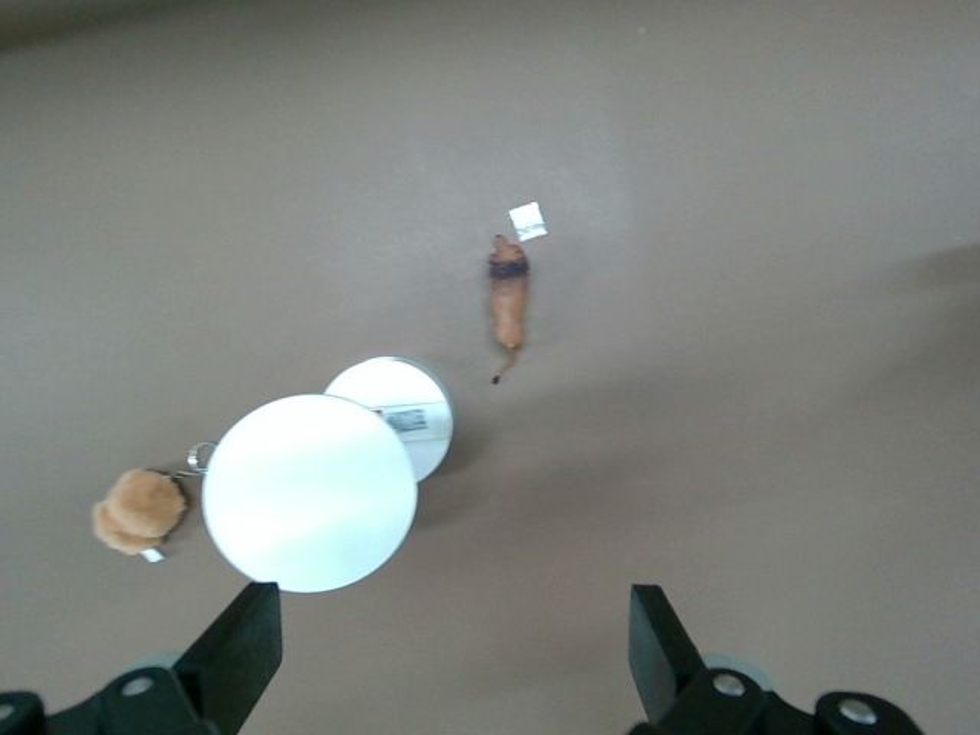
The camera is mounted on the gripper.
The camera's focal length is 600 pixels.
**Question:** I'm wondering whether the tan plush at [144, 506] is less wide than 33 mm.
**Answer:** no

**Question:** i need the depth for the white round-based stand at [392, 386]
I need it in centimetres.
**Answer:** 52.2 cm

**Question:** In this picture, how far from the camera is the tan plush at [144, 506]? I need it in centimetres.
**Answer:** 52.1 cm

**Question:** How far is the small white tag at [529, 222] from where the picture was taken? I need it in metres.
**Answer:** 0.540 m

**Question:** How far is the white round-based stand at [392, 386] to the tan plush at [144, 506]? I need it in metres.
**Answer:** 0.244 m

